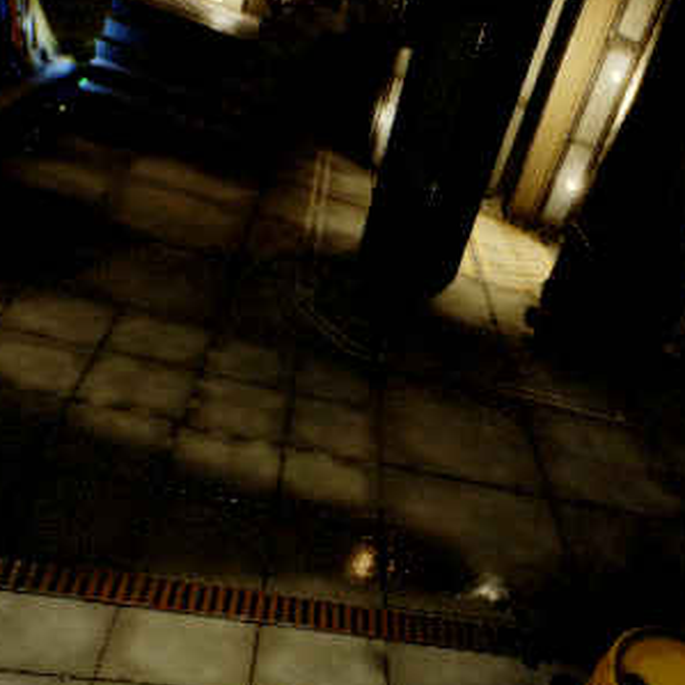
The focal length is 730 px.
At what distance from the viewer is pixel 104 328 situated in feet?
21.5

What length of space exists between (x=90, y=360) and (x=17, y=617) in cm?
251

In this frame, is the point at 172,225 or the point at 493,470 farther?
the point at 172,225

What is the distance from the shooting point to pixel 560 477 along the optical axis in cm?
625

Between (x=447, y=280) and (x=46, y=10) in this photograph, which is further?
(x=46, y=10)

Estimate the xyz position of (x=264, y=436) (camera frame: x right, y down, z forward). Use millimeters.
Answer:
(-560, 755, 5776)

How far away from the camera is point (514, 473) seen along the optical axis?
6.14 metres

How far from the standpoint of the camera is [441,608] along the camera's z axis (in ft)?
15.0

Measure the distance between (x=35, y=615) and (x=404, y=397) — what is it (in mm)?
3662

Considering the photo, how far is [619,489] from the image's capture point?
6.32m

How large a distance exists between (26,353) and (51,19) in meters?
8.03

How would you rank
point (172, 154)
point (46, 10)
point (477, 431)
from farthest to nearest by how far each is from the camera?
point (46, 10) → point (172, 154) → point (477, 431)

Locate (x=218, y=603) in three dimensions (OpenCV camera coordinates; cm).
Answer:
(-70, 152, 424)

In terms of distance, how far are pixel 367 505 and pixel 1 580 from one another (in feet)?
7.57

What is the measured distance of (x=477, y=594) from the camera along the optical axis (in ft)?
15.6

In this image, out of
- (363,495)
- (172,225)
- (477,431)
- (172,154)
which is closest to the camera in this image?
(363,495)

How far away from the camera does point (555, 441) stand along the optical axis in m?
6.78

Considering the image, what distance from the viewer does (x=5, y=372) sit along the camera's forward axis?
574cm

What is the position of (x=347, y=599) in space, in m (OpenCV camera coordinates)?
(0.03, 1.62, 4.48)

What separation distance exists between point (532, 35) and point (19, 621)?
7.38m

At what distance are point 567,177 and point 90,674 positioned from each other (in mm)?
11214

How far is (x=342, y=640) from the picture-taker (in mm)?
4187

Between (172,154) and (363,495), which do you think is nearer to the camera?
(363,495)
